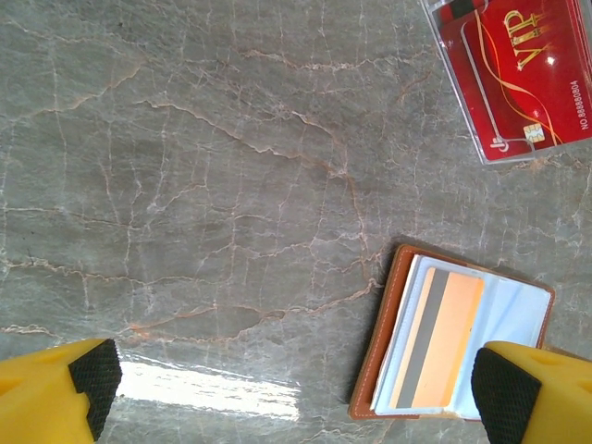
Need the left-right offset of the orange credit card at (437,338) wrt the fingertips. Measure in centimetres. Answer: right 8.5 centimetres
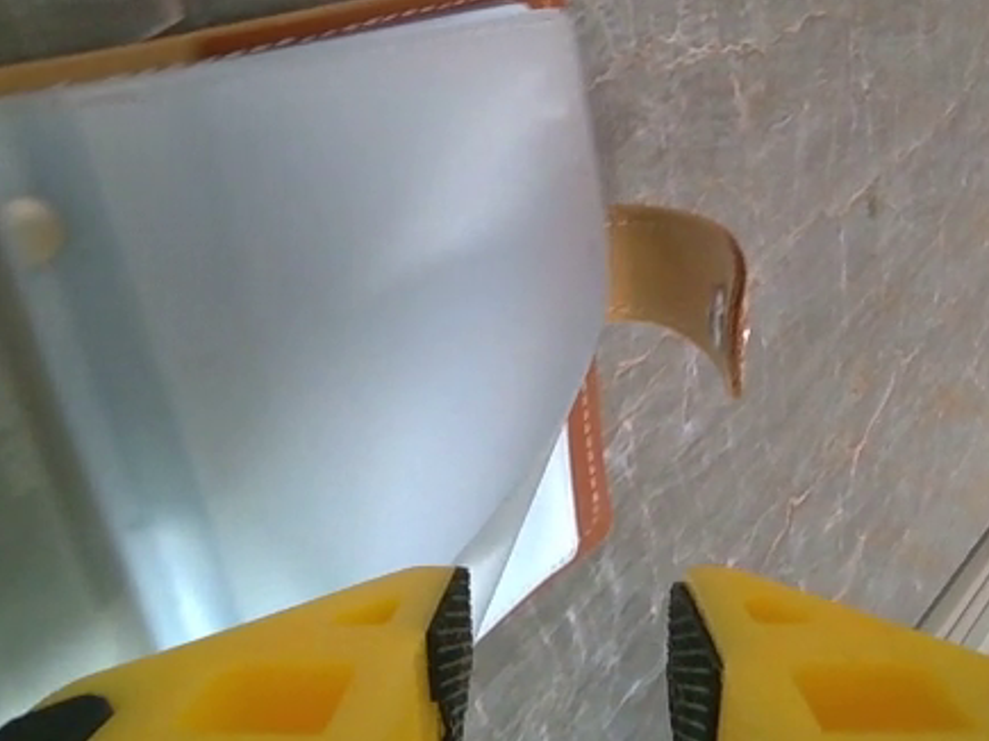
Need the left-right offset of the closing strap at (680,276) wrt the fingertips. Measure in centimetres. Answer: right 1.8 centimetres
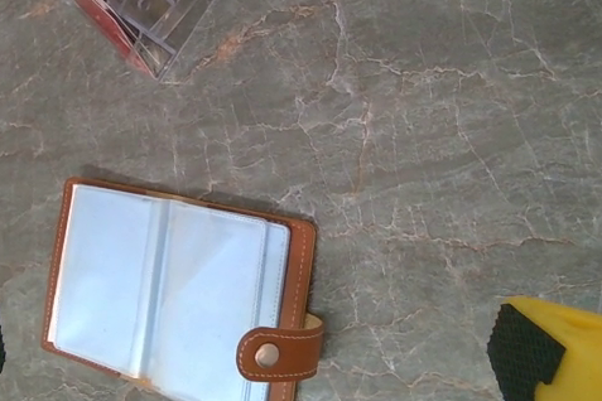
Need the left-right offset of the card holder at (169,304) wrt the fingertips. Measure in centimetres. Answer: left 3.8 centimetres
